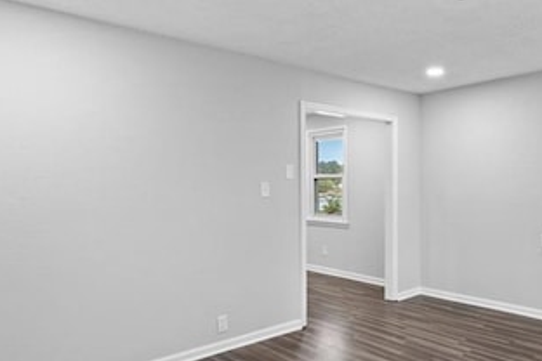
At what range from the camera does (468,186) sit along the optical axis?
4730 mm

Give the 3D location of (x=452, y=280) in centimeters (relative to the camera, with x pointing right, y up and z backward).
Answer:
(214, -116, -493)

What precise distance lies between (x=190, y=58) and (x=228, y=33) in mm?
414

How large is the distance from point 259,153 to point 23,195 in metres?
1.72

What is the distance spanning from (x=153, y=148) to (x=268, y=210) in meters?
1.13

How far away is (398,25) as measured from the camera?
305cm

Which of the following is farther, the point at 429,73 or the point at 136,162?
the point at 429,73

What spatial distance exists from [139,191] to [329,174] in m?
3.75

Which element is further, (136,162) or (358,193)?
(358,193)

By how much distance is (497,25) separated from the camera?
9.57ft

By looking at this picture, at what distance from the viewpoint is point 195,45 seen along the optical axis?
373 centimetres

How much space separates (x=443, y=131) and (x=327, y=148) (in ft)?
7.03

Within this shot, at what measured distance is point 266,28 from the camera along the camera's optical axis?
3.28 meters

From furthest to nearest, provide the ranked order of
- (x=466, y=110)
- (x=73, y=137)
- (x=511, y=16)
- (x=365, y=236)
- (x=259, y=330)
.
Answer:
1. (x=365, y=236)
2. (x=466, y=110)
3. (x=259, y=330)
4. (x=73, y=137)
5. (x=511, y=16)

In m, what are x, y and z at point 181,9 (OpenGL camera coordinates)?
(-0.53, 1.10, -3.04)

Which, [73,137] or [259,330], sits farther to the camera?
[259,330]

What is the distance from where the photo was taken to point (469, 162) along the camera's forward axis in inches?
185

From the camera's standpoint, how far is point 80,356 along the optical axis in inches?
129

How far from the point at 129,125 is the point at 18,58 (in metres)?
0.74

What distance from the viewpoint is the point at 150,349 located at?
353 cm

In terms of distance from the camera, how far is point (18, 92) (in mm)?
3087

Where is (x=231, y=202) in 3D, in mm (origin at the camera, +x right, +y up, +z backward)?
(-280, -178, -3893)

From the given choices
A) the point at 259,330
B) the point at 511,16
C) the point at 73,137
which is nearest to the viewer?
the point at 511,16
